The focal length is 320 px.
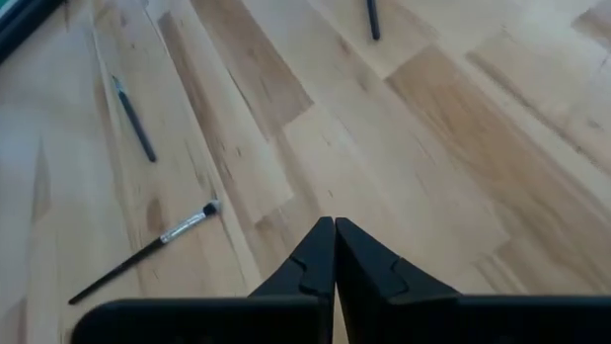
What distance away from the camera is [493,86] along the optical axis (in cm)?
17.7

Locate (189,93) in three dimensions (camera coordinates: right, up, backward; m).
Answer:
(-0.104, 0.070, -0.287)

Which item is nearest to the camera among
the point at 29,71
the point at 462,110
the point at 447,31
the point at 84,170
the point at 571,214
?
the point at 571,214

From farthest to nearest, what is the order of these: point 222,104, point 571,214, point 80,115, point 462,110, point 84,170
1. point 80,115
2. point 84,170
3. point 222,104
4. point 462,110
5. point 571,214

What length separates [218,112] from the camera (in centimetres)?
26.2

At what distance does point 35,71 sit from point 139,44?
21.3 cm

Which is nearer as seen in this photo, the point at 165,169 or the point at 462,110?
the point at 462,110

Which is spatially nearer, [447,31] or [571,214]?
[571,214]

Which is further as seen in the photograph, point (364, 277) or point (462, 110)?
point (462, 110)

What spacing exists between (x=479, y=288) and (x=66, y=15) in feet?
1.97

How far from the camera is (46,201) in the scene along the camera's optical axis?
324mm

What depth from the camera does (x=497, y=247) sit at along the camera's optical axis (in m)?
0.15

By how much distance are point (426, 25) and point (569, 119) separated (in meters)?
0.10

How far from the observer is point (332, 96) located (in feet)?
0.72

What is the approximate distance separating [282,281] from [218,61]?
0.26 m

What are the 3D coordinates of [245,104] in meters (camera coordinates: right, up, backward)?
(-0.047, 0.053, -0.253)

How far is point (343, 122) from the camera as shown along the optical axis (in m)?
0.21

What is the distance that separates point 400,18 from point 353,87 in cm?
5.8

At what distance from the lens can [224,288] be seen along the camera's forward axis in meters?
0.20

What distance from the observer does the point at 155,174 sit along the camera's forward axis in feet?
0.88

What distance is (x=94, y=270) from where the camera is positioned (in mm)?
262

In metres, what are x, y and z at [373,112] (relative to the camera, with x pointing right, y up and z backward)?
(0.043, 0.038, -0.203)

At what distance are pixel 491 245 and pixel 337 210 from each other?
3.21 inches
